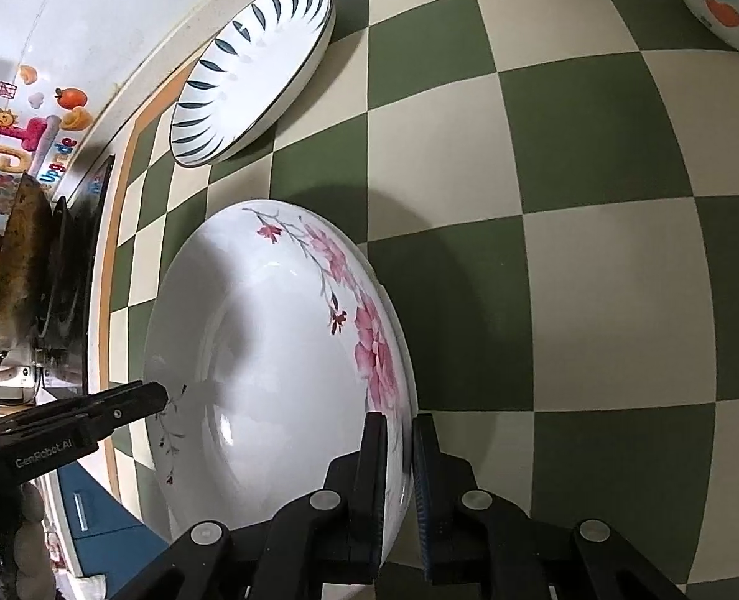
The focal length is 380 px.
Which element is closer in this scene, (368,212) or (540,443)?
(540,443)

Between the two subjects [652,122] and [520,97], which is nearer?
[652,122]

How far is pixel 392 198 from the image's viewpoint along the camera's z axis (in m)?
0.184

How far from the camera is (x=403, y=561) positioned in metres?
0.153

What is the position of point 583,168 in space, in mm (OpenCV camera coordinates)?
(87, -56, 135)

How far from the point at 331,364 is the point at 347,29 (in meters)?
0.231

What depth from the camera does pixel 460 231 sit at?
16.2cm

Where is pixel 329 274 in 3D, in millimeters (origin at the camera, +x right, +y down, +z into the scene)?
(-16, -10, 150)

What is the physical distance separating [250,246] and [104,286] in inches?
14.72

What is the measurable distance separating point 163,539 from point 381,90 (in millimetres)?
424

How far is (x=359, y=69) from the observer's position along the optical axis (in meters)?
0.210

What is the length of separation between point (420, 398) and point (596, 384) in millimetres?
75

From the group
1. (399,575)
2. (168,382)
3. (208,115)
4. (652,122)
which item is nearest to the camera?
(652,122)

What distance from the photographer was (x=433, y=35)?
7.27 inches

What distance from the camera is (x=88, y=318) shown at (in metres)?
0.447

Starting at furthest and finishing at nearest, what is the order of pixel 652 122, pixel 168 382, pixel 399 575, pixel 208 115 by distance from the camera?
pixel 208 115 > pixel 168 382 > pixel 399 575 > pixel 652 122

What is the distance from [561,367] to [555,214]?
6.2 cm

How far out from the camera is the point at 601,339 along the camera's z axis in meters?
0.124

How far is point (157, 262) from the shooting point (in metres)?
0.318

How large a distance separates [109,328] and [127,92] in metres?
0.344

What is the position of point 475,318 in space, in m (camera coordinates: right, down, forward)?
(0.044, 0.007, 0.153)

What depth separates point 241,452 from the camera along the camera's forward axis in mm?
186

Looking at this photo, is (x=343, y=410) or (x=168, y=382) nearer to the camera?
(x=343, y=410)
